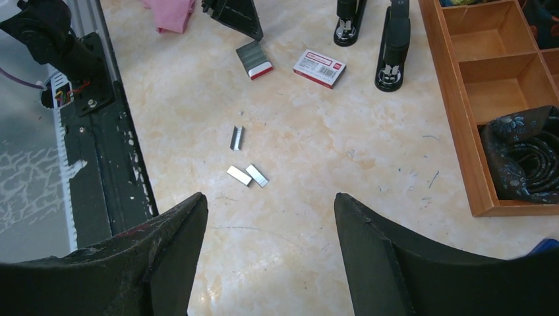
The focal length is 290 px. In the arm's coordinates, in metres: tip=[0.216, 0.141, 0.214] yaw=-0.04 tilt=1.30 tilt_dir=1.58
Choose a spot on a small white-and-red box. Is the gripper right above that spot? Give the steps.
Small white-and-red box: at (317, 67)
Going straight down, the gripper lands at: (308, 249)
Gap right in the picture ≈ 0.027 m
Gap up in the picture ≈ 0.250 m
Picture right, in the arm's axes = (cos(yaw), sin(yaw)) = (cos(-0.04), sin(-0.04)) = (0.999, -0.040)
Picture up, in the arm's axes = (-sin(yaw), cos(yaw)) = (0.040, 0.999)
Move = gap right × picture right + gap up × picture up = 0.027 × (0.999, -0.040) + 0.250 × (0.040, 0.999) = (0.037, 0.249) m
New position = tip + move = (0.216, 0.141) + (0.037, 0.249) = (0.253, 0.390) m
Distance to move = √(0.037² + 0.249²) = 0.252 m
Lined up (within 0.02 m)? 0.252 ≥ 0.02, so no
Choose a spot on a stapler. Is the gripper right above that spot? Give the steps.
Stapler: at (395, 42)
Going straight down, the gripper lands at: (308, 249)
Gap right in the picture ≈ 0.119 m
Gap up in the picture ≈ 0.220 m
Picture right, in the arm's axes = (cos(yaw), sin(yaw)) = (cos(-0.04), sin(-0.04)) = (0.999, -0.040)
Picture up, in the arm's axes = (-sin(yaw), cos(yaw)) = (0.040, 0.999)
Move = gap right × picture right + gap up × picture up = 0.119 × (0.999, -0.040) + 0.220 × (0.040, 0.999) = (0.128, 0.215) m
New position = tip + move = (0.216, 0.141) + (0.128, 0.215) = (0.344, 0.356) m
Distance to move = √(0.128² + 0.215²) = 0.250 m
Lined up (within 0.02 m)? 0.250 ≥ 0.02, so no
